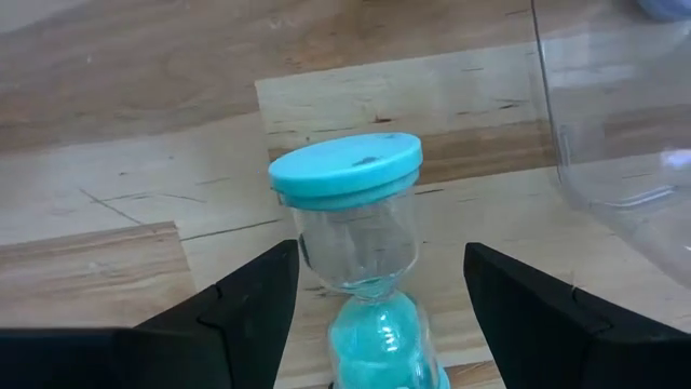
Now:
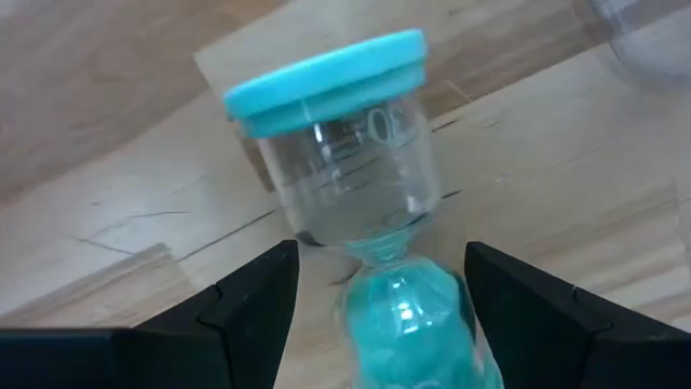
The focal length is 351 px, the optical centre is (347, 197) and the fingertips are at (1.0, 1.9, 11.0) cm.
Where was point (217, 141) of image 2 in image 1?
[250, 152]
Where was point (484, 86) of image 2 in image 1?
[467, 171]
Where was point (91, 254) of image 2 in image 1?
[101, 215]
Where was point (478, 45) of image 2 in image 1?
[471, 142]
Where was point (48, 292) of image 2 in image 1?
[46, 237]
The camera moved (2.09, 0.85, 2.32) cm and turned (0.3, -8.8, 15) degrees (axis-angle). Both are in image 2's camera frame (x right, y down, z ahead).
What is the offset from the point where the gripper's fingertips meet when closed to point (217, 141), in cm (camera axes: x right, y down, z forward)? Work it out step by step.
Match in image 1: (250, 152)
Lens distortion: small
With the camera's turn undone = (250, 152) rotated by (-0.3, 8.8, -15) degrees = (298, 174)
Shift in x = 298 - 217 = 81 px
Pixels from centre = 298 - 347 = -49 px
Depth = (focal length * move right - pixels from centre * move ahead) / shift = (351 * 2.09 - (-49) * 2.32) / 81 = (733.59 - (-113.68)) / 81 = 847.27 / 81 = 10.5 cm
Right of the camera = (x - centre x) * depth / focal length = (217 - 347) * 10.5 / 351 = -3.9 cm
Down from the camera = (y - centre y) * depth / focal length = (141 - 197) * 10.5 / 351 = -1.7 cm
Offset = (right, down, depth) - fingertips = (-3.9, -1.7, 10.5) - (1.0, 1.9, 11.0) = (-4.9, -3.6, -0.5) cm
Between the fingers? no
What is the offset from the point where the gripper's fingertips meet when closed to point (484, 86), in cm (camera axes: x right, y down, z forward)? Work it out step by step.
Match in image 1: (467, 171)
Lens distortion: small
With the camera's turn undone = (467, 171) rotated by (-0.3, 8.8, -15) degrees = (519, 132)
Shift in y = 132 - 86 = 46 px
Pixels from centre = 132 - 197 = -65 px
Depth = (focal length * move down - pixels from centre * move ahead) / shift = (351 * 0.85 - (-65) * 2.32) / 46 = (298.35 - (-150.8)) / 46 = 449.15 / 46 = 9.8 cm
Right of the camera = (x - centre x) * depth / focal length = (484 - 347) * 9.8 / 351 = 3.8 cm
Down from the camera = (y - centre y) * depth / focal length = (86 - 197) * 9.8 / 351 = -3.1 cm
Offset = (right, down, depth) - fingertips = (3.8, -3.1, 9.8) - (1.0, 1.9, 11.0) = (2.8, -5.0, -1.2) cm
Between the fingers? no
